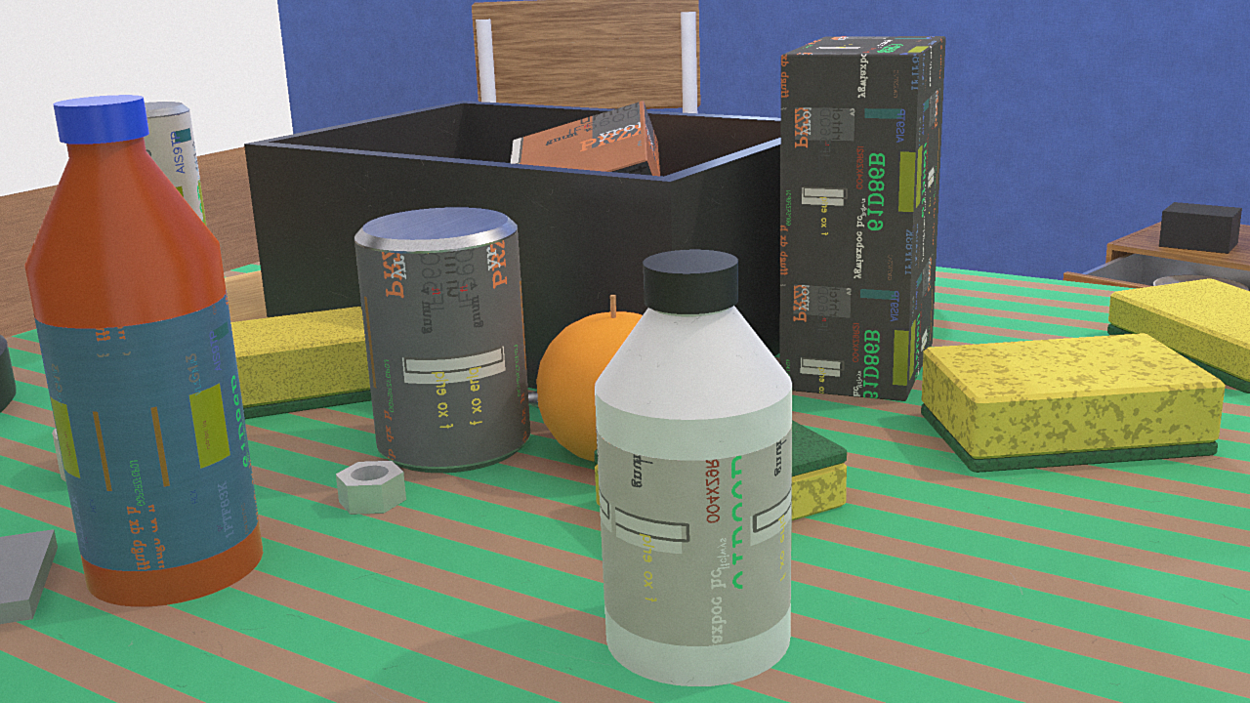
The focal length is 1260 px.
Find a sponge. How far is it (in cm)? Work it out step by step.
Pixel: (1069, 402)
Edges: (921, 411), (1224, 392)
Apparent size = √((1224 - 921)² + (411 - 392)²) = 304 px
Actual size ≈ 13.4 cm
Depth = focal length × actual size / apparent size = 1260 × 13.4 / 304 = 55.5 cm
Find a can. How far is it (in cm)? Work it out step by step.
Pixel: (444, 337)
Edges: (433, 208), (457, 471)
Apparent size = √((457 - 433)² + (471 - 208)²) = 264 px
Actual size ≈ 12.3 cm
Depth = focal length × actual size / apparent size = 1260 × 12.3 / 264 = 58.7 cm
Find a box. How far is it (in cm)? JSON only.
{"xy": [859, 212], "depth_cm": 62.3}
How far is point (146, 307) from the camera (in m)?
0.441
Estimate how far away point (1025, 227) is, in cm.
320.2
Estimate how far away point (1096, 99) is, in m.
2.988
